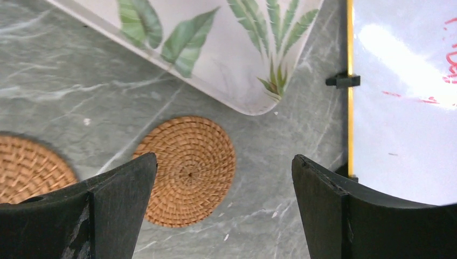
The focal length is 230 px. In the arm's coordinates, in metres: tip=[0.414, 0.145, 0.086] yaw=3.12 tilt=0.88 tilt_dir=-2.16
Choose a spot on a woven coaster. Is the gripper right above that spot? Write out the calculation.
Woven coaster: pixel (189, 142)
Spot straight below the gripper: (182, 138)
Error right in the image: about 0.006 m
Error up in the image: about -0.005 m
Image right, in the arm's axes = (cos(yaw), sin(yaw)) = (cos(3.12), sin(3.12)) = (-1.000, 0.022)
Image up, in the arm's axes = (-sin(yaw), cos(yaw)) = (-0.022, -1.000)
Move = error right * image right + error up * image up = 0.006 * (-1.000, 0.022) + (-0.005) * (-0.022, -1.000) = (-0.006, 0.005) m
New position = tip + move = (0.414, 0.145) + (-0.006, 0.005) = (0.408, 0.150) m
Distance to move = sqrt((-0.006)^2 + 0.005^2) = 0.008 m
Lined up (within 0.02 m)? 0.008 < 0.02, so yes
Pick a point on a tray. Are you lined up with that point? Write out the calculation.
Tray: pixel (227, 43)
Spot straight below the gripper: (182, 138)
Error right in the image: about 0.046 m
Error up in the image: about 0.086 m
Image right, in the arm's axes = (cos(yaw), sin(yaw)) = (cos(3.12), sin(3.12)) = (-1.000, 0.022)
Image up, in the arm's axes = (-sin(yaw), cos(yaw)) = (-0.022, -1.000)
Move = error right * image right + error up * image up = 0.046 * (-1.000, 0.022) + 0.086 * (-0.022, -1.000) = (-0.048, -0.085) m
New position = tip + move = (0.414, 0.145) + (-0.048, -0.085) = (0.366, 0.060) m
Distance to move = sqrt((-0.048)^2 + (-0.085)^2) = 0.098 m
Lined up (within 0.02 m)? 0.098 >= 0.02, so no
